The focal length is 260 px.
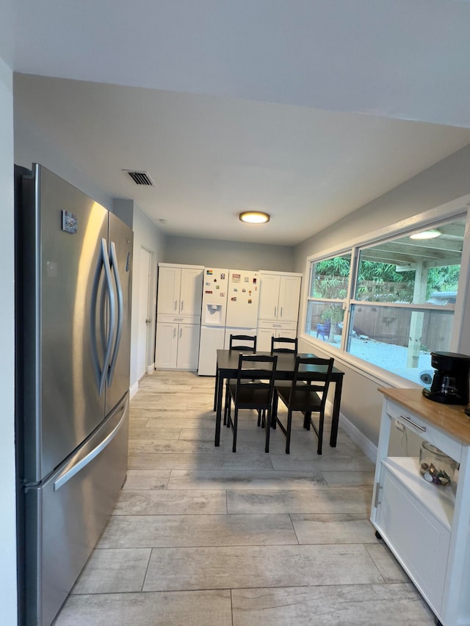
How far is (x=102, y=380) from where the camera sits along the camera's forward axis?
1.44 metres

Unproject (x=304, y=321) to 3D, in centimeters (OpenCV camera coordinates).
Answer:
(122, 15, 465)

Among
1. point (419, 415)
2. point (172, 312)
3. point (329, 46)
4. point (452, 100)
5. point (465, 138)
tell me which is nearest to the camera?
point (329, 46)

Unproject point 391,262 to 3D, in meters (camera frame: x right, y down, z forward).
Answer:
(1.56, -0.50, 2.64)

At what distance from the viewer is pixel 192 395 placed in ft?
12.4

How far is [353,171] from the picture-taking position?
213 centimetres

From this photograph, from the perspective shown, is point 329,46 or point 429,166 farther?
point 429,166

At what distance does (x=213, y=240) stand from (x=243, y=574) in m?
4.80

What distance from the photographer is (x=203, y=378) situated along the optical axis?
4.63m

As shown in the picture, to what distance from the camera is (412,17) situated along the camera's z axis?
2.12 ft

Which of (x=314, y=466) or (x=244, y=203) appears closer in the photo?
(x=314, y=466)

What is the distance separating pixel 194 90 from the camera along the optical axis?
93 cm

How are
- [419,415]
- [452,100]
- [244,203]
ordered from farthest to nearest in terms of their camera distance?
1. [244,203]
2. [419,415]
3. [452,100]

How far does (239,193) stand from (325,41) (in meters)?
2.05

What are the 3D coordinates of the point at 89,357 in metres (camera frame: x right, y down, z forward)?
(-0.72, 0.22, 1.32)

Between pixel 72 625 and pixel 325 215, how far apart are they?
380 cm

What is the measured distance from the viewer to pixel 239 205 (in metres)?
3.06

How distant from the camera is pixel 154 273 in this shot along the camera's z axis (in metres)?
4.59

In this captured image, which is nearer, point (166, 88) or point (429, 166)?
point (166, 88)

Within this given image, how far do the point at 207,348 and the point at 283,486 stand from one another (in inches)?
115

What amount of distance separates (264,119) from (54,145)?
1.60m

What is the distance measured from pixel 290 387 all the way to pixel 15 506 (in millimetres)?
2440

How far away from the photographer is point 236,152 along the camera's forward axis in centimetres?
194
